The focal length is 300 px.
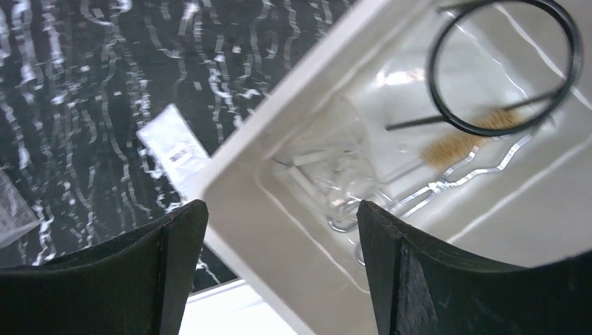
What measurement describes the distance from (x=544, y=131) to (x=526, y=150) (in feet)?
0.07

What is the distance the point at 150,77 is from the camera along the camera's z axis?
13.54 inches

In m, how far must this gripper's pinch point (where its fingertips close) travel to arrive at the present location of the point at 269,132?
0.07

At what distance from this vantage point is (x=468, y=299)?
5.5 cm

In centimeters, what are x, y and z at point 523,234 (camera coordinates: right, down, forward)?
(19.2, 5.4, 25.2)

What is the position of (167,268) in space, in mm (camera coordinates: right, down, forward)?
(-43, 33, 101)

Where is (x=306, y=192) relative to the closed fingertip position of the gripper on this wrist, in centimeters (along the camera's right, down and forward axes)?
(1.9, 0.7, 18.9)

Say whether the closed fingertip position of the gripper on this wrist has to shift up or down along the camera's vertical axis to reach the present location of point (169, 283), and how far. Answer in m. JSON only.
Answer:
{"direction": "down", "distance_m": 0.021}

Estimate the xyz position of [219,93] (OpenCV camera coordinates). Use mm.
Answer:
(-85, -86, 335)

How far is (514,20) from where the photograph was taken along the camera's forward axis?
269mm

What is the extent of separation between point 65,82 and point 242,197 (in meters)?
0.28

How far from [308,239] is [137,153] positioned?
23.3 centimetres

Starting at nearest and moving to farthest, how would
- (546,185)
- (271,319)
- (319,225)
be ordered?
(546,185), (319,225), (271,319)

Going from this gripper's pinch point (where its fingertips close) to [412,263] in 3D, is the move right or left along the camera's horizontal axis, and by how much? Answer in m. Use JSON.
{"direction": "right", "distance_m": 0.039}

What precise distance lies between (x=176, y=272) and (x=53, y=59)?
39.1cm

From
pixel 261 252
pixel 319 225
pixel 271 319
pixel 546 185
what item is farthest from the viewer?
pixel 271 319

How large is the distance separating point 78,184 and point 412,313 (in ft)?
1.45

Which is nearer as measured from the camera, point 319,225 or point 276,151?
point 276,151

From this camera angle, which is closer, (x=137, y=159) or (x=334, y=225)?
(x=334, y=225)

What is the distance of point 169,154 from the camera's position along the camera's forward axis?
358 mm

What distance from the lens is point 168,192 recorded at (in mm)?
370

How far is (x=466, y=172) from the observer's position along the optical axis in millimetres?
303

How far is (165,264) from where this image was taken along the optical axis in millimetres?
100

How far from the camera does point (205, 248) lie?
377mm

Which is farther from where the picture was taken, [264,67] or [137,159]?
[137,159]

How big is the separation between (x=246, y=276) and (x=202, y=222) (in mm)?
83

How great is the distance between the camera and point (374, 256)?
4.60 inches
